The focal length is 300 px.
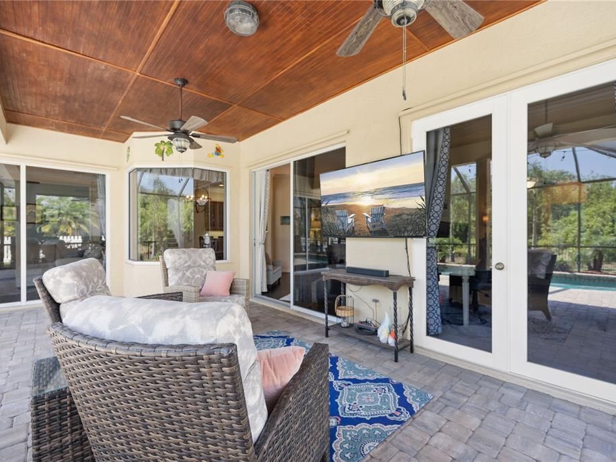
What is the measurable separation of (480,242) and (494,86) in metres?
1.38

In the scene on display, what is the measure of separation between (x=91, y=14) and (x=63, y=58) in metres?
0.98

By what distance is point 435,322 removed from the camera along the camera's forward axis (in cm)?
309

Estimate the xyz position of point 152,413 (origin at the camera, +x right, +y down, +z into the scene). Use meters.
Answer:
(-0.47, 0.56, 0.93)

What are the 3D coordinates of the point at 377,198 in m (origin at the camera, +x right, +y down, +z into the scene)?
(0.78, -0.37, 3.38)

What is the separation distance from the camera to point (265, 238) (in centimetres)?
578

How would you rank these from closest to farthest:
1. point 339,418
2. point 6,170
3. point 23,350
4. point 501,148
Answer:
1. point 339,418
2. point 501,148
3. point 23,350
4. point 6,170

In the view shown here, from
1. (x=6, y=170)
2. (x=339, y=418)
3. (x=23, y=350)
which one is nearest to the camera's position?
(x=339, y=418)

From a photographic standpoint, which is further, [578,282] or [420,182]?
[420,182]

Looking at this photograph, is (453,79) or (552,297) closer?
(552,297)

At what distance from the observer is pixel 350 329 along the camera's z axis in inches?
138

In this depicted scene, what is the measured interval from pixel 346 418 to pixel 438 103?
2.86 metres

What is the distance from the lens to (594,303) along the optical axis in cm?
221

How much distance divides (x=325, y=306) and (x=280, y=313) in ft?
4.23

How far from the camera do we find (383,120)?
3446 mm

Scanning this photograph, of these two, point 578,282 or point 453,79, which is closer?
point 578,282

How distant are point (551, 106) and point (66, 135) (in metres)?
7.11

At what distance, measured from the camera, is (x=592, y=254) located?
2215 mm

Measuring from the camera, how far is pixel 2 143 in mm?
5007

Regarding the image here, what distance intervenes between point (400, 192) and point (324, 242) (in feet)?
5.21

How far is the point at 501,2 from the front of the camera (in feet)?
7.66

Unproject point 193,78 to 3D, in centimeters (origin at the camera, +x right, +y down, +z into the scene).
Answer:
(-132, -176, 352)

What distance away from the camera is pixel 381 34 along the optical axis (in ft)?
8.92
